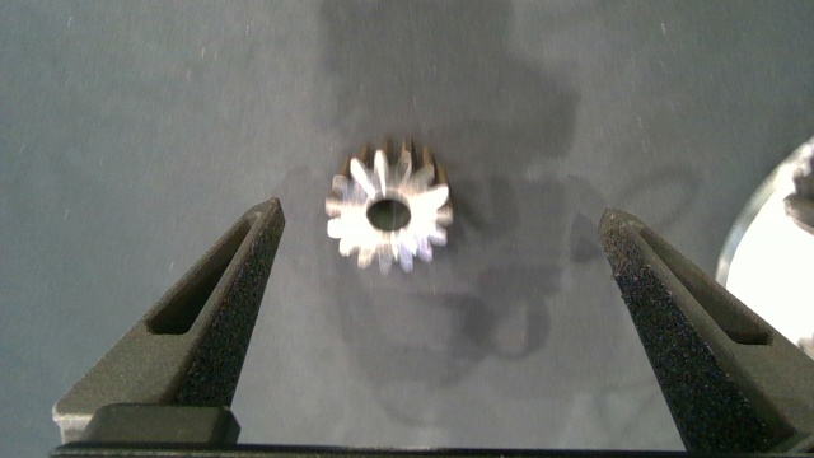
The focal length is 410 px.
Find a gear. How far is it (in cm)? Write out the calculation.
Pixel: (388, 208)
Edge pixels: (326, 210), (449, 203)
Size in pixels = sqrt((449 - 326)^2 + (210 - 203)^2) = 123 px
True size ≈ 4.2 cm
Depth = focal length * true size / size in pixels = 410 * 4.2 / 123 = 14.0 cm
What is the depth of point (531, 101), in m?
0.149
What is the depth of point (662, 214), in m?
0.168
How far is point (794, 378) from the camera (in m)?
0.070
